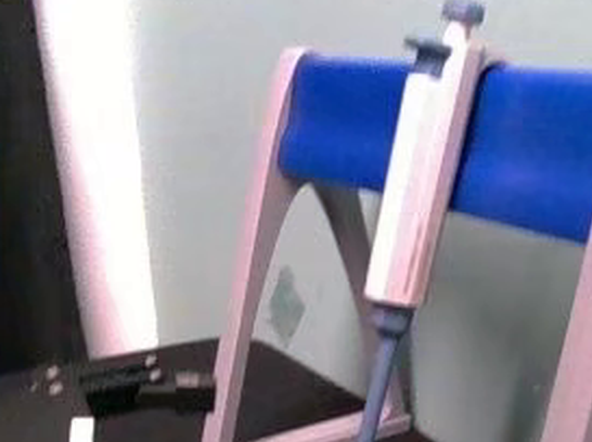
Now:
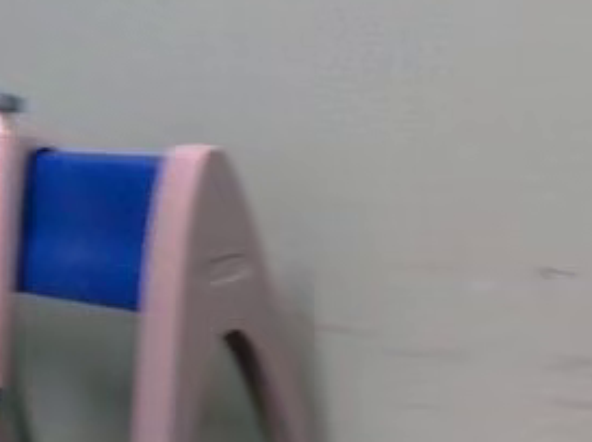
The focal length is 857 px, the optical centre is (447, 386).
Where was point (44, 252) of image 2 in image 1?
[481, 172]
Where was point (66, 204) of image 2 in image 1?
[513, 123]
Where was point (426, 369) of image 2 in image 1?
out of view
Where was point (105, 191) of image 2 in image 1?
[556, 111]
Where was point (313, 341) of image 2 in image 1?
out of view
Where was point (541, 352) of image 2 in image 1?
out of view
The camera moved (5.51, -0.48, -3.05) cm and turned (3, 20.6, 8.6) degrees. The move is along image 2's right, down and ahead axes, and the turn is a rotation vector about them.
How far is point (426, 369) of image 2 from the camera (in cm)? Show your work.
In image 1: out of view, so can't triangulate
Estimated depth ≈ 43.3 cm
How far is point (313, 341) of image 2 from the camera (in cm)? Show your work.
In image 1: out of view, so can't triangulate
Estimated depth ≈ 46.6 cm
